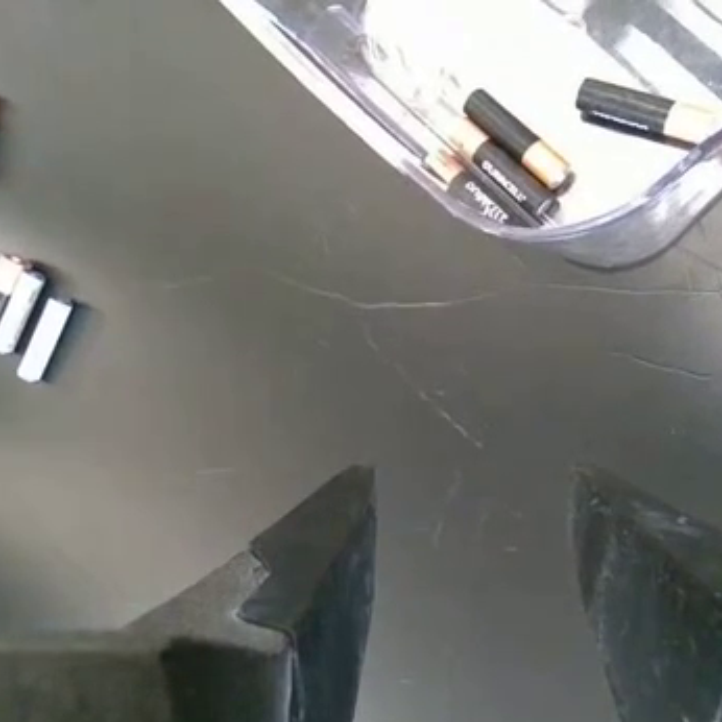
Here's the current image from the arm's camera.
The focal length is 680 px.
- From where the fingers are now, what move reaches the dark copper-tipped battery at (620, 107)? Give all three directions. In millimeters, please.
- 62 millimeters right; 62 millimeters up; 142 millimeters forward.
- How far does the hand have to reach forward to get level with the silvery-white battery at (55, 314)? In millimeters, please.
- 209 millimeters.
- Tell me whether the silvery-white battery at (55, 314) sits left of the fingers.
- Yes.
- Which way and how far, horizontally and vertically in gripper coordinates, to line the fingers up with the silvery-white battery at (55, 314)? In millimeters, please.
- 171 millimeters left; 26 millimeters down.
